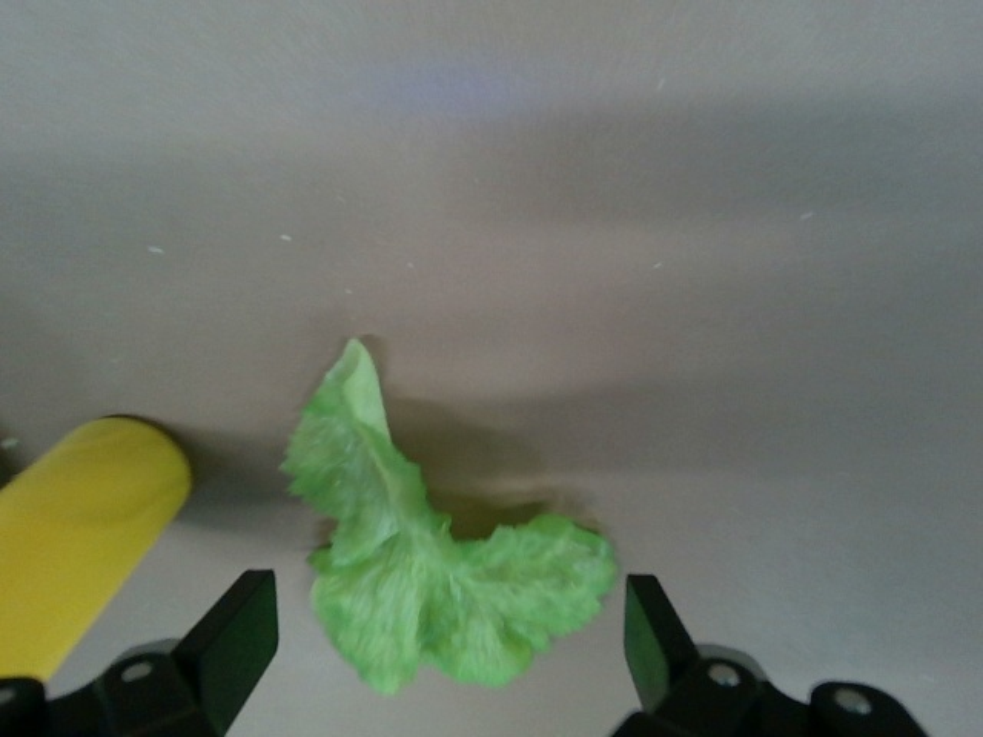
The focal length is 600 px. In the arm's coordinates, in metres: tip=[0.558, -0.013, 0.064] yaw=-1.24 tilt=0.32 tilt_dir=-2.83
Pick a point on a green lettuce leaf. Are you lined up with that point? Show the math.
Green lettuce leaf: pixel (407, 598)
Where the gripper would land: (465, 453)
Offset right in the picture ~ -0.025 m
Offset up in the picture ~ -0.059 m
Picture right, in the arm's axes = (cos(yaw), sin(yaw)) = (cos(-1.24), sin(-1.24)) = (0.325, -0.946)
Picture up, in the arm's axes = (-sin(yaw), cos(yaw)) = (0.946, 0.325)
Move = offset right * picture right + offset up * picture up = -0.025 * (0.325, -0.946) + (-0.059) * (0.946, 0.325) = (-0.064, 0.004) m
New position = tip + move = (0.558, -0.013) + (-0.064, 0.004) = (0.494, -0.009) m
Distance to move = sqrt((-0.064)**2 + 0.004**2) = 0.064 m
Lined up (within 0.02 m)? 0.064 >= 0.02, so no
